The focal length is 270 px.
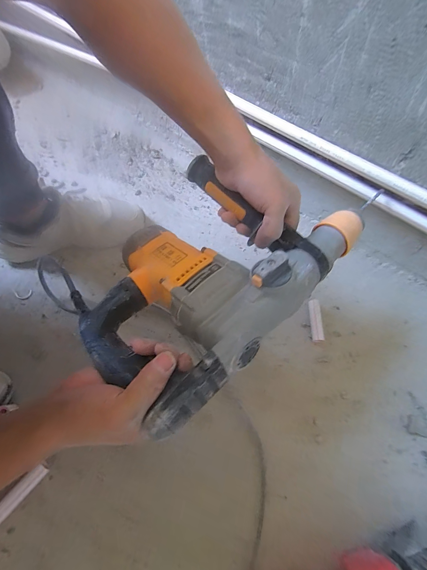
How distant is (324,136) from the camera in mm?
444

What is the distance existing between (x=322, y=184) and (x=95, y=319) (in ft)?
1.460

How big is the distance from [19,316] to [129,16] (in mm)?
482

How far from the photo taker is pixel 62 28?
669 mm

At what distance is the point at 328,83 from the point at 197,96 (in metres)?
0.234

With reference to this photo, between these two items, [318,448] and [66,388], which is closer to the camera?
[66,388]

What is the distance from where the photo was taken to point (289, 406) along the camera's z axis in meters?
0.447

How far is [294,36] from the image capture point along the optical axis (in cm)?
38.6

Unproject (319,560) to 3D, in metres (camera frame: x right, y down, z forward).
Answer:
(0.135, 0.350, 0.347)

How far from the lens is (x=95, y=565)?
1.106 ft

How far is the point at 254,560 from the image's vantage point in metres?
0.349

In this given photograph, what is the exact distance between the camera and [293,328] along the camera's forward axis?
1.677 ft

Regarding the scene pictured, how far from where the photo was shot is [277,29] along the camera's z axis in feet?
1.295

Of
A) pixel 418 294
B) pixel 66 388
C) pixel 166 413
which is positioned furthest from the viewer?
pixel 418 294

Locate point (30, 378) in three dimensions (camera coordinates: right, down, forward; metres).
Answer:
(-0.294, 0.149, 0.438)

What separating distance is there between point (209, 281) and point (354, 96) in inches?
13.36

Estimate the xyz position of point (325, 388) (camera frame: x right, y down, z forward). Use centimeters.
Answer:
(18.9, 17.6, 46.1)

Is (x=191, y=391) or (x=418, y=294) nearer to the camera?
(x=191, y=391)

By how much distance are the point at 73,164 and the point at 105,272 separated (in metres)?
0.366

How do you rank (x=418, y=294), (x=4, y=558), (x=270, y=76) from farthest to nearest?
(x=418, y=294), (x=270, y=76), (x=4, y=558)

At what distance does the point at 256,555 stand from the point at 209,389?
0.275 meters

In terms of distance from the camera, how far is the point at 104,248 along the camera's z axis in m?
0.570

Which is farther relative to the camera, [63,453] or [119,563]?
[63,453]
